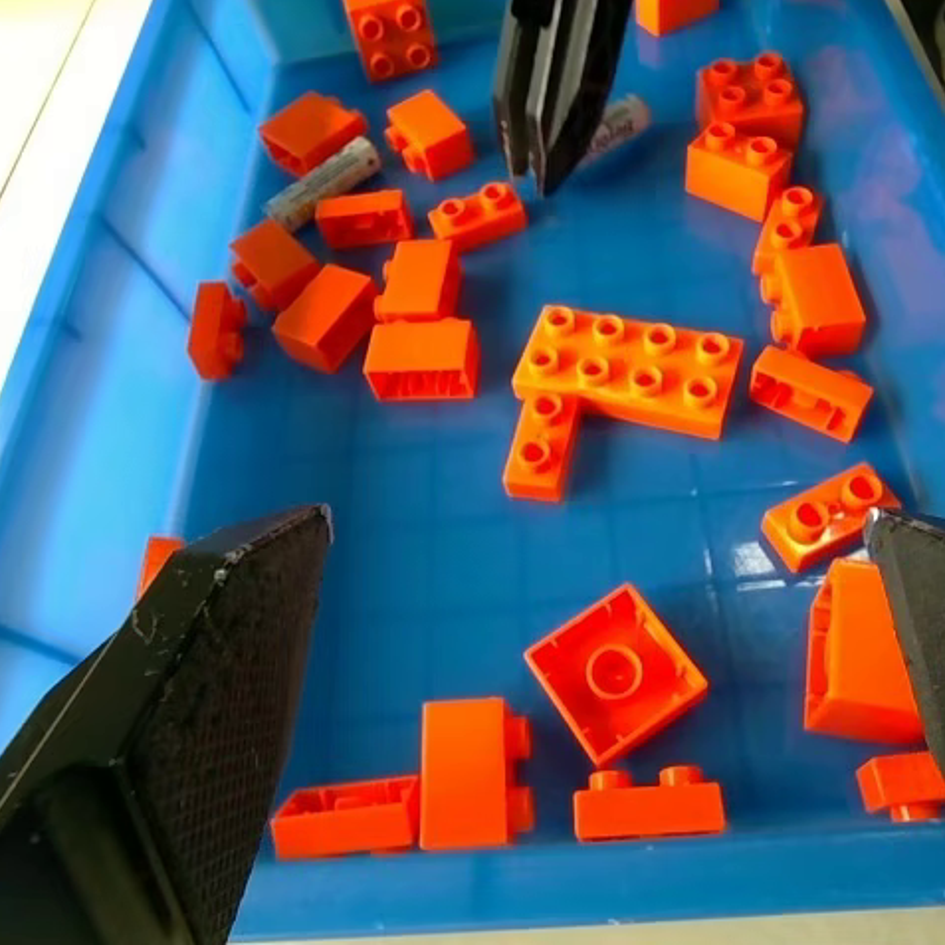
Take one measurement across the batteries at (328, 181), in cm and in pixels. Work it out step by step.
Real size: about 4.3 cm
Edges: (274, 221), (374, 149)
Size in the image = sqrt((374 - 274)^2 + (221 - 149)^2) = 123 px
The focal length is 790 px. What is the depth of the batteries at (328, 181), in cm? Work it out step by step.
Depth = focal length * real size / size in the image = 790 * 4.3 / 123 = 27.6 cm
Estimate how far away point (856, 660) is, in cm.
14.9
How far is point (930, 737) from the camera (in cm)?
8.6
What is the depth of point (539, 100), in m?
0.227
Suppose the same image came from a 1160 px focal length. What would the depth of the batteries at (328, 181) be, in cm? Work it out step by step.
Depth = focal length * real size / size in the image = 1160 * 4.3 / 123 = 40.6 cm
